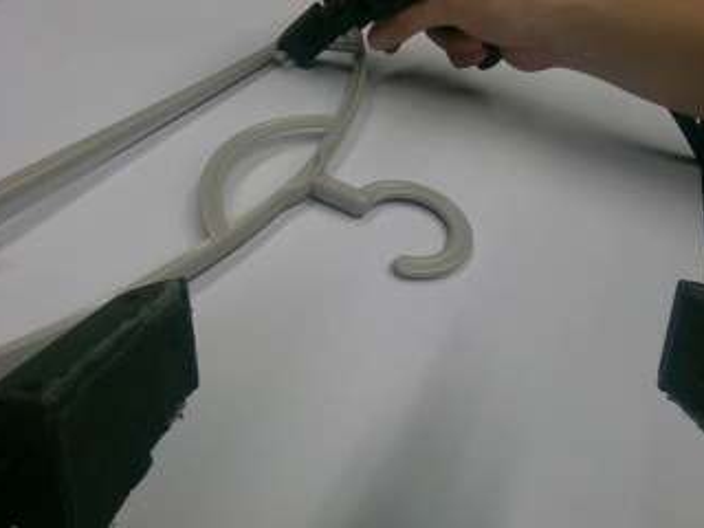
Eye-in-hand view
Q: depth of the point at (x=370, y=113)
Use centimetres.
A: Close to 32.1 cm.
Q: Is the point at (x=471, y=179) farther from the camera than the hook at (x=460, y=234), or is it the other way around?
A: The point at (x=471, y=179) is deeper.
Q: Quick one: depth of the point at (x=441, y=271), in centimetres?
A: Approximately 22.4 cm.
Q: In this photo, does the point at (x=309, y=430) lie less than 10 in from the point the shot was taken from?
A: Yes.
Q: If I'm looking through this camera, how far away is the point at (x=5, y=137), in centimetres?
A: Roughly 25.9 cm.
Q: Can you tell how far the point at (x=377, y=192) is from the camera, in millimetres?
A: 251 mm from the camera.
